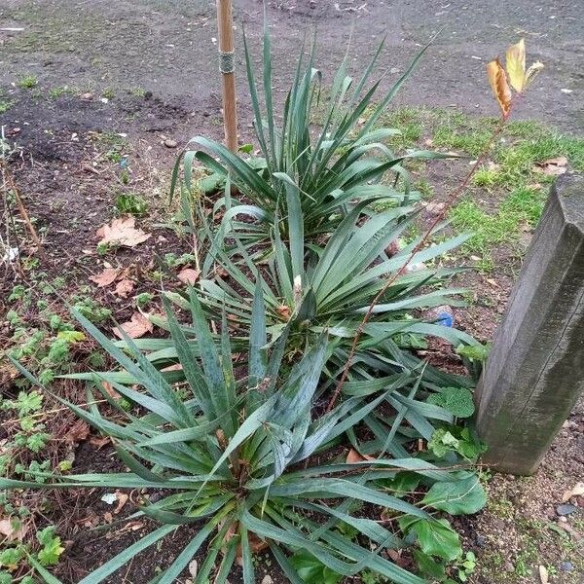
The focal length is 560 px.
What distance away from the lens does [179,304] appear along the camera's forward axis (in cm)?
191

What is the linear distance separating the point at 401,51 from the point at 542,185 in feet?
5.86

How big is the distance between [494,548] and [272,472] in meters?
0.69

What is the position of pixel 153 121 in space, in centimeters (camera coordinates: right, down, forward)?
(-81, -100, 325)

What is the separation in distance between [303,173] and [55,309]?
43.9 inches

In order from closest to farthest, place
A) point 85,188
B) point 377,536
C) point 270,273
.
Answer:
point 377,536, point 270,273, point 85,188

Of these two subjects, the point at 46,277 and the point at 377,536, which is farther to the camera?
the point at 46,277

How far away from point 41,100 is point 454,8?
11.0ft

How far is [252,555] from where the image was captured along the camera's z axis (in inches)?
60.9

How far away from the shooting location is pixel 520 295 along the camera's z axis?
1.43 meters

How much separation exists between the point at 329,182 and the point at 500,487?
1.24m

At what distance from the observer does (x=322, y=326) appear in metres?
1.80

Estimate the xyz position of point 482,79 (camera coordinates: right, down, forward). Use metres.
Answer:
(1.28, -1.43, 3.73)

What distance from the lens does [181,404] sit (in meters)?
1.45

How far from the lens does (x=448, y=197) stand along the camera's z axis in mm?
2799

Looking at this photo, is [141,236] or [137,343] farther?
[141,236]

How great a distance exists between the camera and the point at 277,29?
14.3 feet

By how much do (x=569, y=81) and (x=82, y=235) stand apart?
3.25 m

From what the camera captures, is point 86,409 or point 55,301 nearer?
point 86,409

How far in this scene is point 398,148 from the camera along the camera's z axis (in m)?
3.09

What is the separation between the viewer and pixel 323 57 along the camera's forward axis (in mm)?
4016

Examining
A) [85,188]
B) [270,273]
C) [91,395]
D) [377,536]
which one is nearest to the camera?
[377,536]

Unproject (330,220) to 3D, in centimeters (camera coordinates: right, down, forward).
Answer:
(16, -30, 230)
